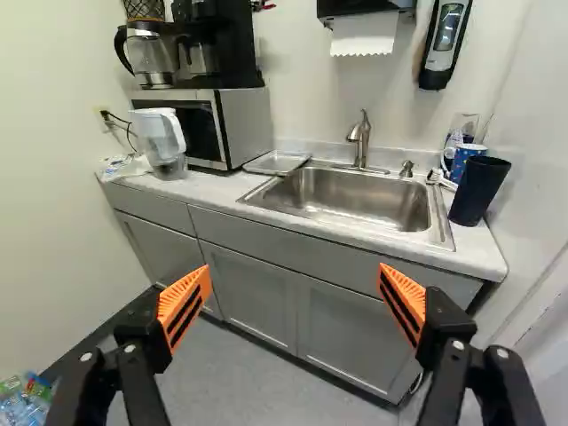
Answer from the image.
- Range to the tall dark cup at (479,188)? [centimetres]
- 49.1 centimetres
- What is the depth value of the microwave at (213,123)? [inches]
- 30.0 inches
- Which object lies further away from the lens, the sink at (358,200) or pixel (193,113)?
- the sink at (358,200)
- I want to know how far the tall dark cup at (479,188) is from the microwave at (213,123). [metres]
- 0.824 metres
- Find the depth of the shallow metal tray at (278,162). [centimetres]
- 95.4 centimetres
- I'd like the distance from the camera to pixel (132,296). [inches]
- 48.6 inches
